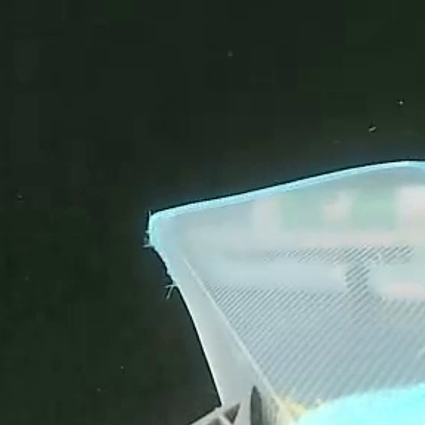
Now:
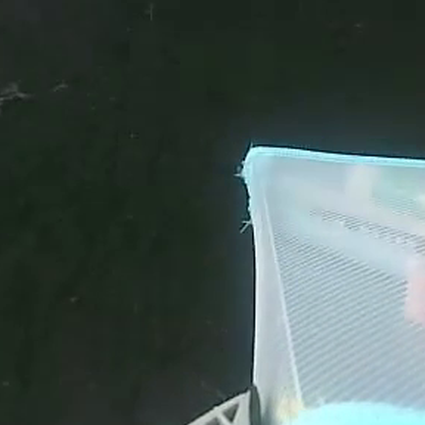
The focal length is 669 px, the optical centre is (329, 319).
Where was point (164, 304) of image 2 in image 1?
[75, 359]
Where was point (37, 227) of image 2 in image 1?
out of view
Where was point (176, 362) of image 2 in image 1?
[94, 414]
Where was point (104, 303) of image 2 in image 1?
[13, 369]
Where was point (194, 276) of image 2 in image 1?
[101, 326]
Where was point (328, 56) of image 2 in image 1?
[203, 91]
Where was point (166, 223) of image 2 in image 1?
[65, 279]
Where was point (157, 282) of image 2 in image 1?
[64, 339]
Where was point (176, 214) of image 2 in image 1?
[74, 268]
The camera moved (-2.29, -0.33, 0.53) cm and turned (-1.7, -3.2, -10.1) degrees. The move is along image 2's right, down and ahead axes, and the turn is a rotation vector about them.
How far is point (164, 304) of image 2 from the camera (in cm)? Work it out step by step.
Match in image 1: (75, 359)
Lens distortion: small
Without the rotation = (75, 359) rotated by (1.7, 3.2, 10.1) degrees = (116, 298)
Shift in x = 116 − 164 = -48 px
Pixels from centre = 116 − 329 = -213 px
Depth = (focal length × move right − pixels from centre × move ahead) ÷ shift = (669 × (-2.29) − (-213) × 0.53) ÷ (-48) = (-1532.01 − (-112.89)) ÷ (-48) = -1419.12 ÷ (-48) = 29.6 cm
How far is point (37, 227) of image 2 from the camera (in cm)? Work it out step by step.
Match in image 1: out of view, so can't triangulate
Depth by eye ≈ 31.4 cm
